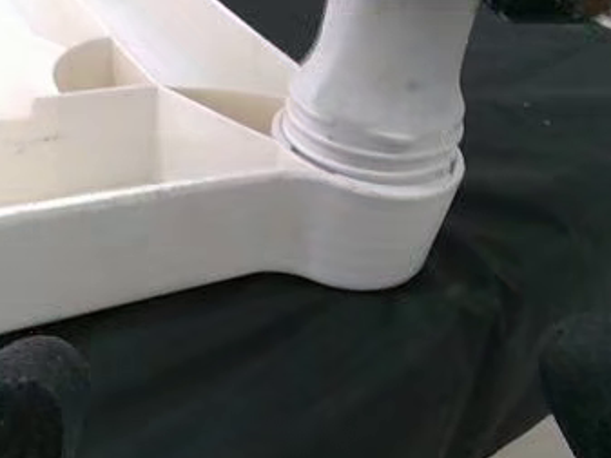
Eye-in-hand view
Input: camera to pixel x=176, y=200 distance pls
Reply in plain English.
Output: The depth of pixel x=176, y=200 is 0.182 metres.
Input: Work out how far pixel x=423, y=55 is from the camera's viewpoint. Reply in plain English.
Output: The camera is separated from pixel x=423, y=55 by 0.182 metres.
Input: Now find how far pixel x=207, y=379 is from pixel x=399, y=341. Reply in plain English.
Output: Pixel x=399, y=341 and pixel x=207, y=379 are 0.060 metres apart.
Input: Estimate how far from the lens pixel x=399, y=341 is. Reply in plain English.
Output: Pixel x=399, y=341 appears at a camera distance of 0.214 metres.
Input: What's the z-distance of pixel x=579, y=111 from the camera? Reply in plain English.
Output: From the viewpoint of this photo, pixel x=579, y=111 is 0.364 metres away.
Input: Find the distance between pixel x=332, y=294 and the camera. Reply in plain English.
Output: From the viewpoint of this photo, pixel x=332, y=294 is 0.222 metres away.
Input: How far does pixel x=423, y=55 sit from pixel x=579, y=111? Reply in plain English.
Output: From pixel x=579, y=111 to pixel x=423, y=55 it is 0.209 metres.
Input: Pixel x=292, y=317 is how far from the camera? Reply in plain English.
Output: The photo places pixel x=292, y=317 at a depth of 0.210 metres.
